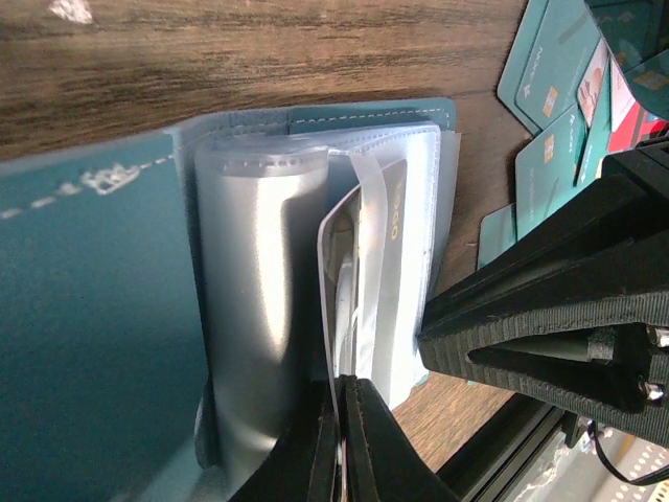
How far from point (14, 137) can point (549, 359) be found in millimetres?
149

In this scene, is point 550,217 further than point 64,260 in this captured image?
Yes

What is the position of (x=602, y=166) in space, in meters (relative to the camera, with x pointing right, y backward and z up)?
(0.093, -0.143, 0.031)

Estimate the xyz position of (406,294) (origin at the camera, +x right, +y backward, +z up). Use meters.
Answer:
(0.020, -0.123, -0.012)

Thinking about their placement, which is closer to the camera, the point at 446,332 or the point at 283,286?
the point at 283,286

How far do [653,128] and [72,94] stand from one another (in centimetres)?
32.0

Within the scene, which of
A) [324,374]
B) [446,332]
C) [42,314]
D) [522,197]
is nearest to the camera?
[42,314]

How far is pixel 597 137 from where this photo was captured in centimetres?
20.8

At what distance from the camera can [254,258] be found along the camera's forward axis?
0.256 feet

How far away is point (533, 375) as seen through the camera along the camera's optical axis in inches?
5.06

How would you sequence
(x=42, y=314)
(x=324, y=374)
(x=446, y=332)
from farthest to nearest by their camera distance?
(x=446, y=332), (x=324, y=374), (x=42, y=314)

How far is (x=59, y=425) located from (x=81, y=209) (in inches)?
1.58

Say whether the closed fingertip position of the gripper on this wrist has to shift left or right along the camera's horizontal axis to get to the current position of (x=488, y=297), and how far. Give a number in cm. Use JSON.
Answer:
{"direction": "right", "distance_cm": 4.6}

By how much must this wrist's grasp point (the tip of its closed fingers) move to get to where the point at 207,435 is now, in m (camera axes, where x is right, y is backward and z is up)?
(-0.033, -0.005, -0.010)

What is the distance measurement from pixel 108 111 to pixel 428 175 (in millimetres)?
77

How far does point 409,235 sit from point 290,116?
4.7cm

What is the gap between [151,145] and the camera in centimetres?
7.3

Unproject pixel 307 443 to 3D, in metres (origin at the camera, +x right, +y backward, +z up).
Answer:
(-0.005, -0.063, -0.029)

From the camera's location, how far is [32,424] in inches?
2.80

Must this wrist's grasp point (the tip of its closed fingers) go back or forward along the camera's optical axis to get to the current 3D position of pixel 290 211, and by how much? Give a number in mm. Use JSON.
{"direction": "back", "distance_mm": 18}

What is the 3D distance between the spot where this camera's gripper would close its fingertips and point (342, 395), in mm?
8

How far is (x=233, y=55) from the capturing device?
80 mm

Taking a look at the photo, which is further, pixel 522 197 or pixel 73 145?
pixel 522 197

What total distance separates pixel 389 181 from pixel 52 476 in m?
0.09

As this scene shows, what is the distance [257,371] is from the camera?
0.288ft

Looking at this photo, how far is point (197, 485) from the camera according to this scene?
10.3 cm

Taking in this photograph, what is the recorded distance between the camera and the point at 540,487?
334mm
